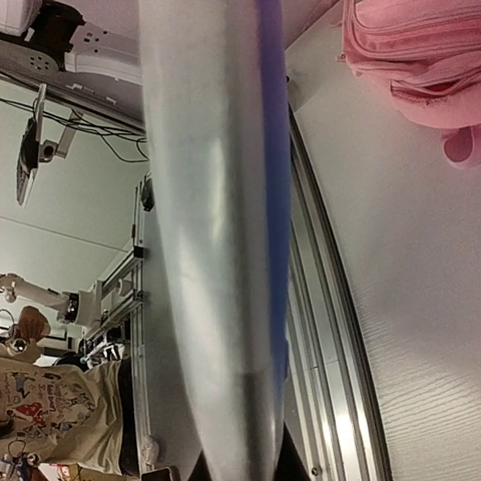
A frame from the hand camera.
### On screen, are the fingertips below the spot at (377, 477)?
no

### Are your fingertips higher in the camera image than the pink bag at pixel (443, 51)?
no

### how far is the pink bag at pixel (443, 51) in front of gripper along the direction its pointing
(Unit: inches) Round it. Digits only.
10

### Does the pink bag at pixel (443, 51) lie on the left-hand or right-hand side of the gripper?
right

